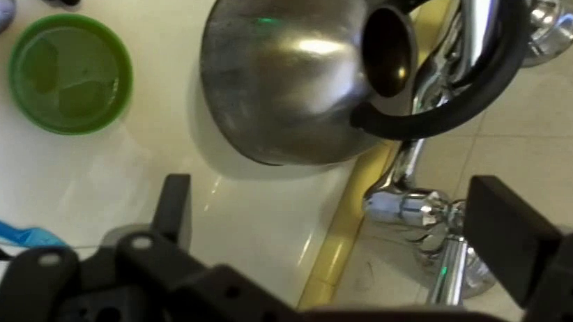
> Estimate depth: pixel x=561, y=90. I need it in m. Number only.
0.43
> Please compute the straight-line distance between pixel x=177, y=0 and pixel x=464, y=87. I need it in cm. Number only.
36
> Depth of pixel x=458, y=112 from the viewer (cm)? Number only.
35
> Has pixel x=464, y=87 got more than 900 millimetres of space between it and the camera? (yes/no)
no
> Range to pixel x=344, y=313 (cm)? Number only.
10
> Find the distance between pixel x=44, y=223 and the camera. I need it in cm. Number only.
52
